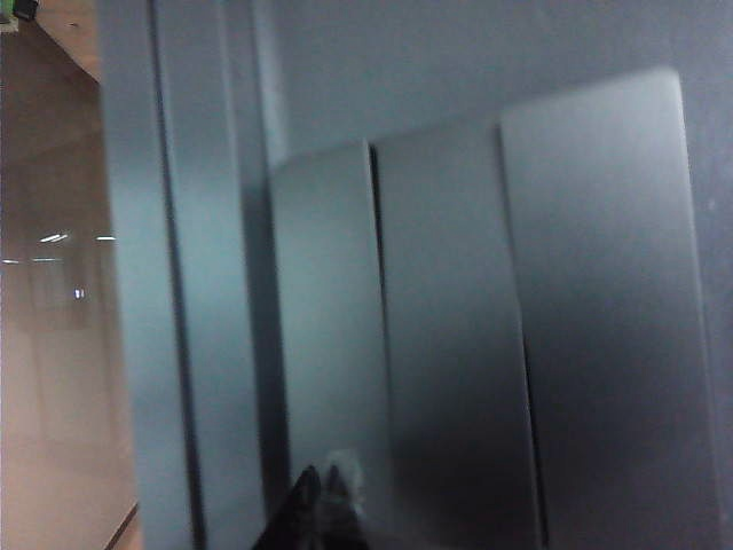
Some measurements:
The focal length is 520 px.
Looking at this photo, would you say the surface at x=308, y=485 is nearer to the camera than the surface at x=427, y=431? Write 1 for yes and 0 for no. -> 1
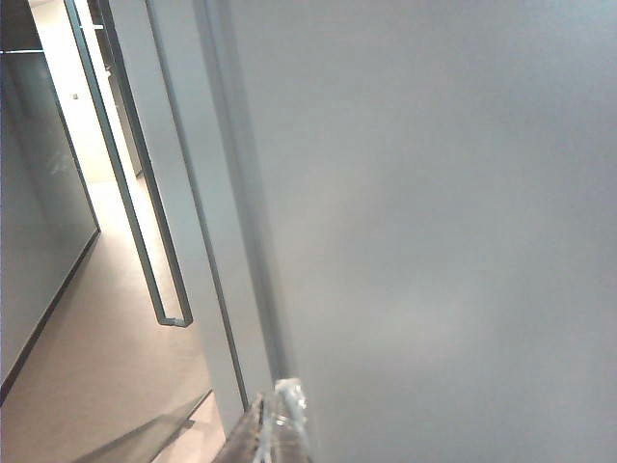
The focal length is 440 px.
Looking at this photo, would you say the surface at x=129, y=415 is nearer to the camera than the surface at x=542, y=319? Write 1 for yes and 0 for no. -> 0
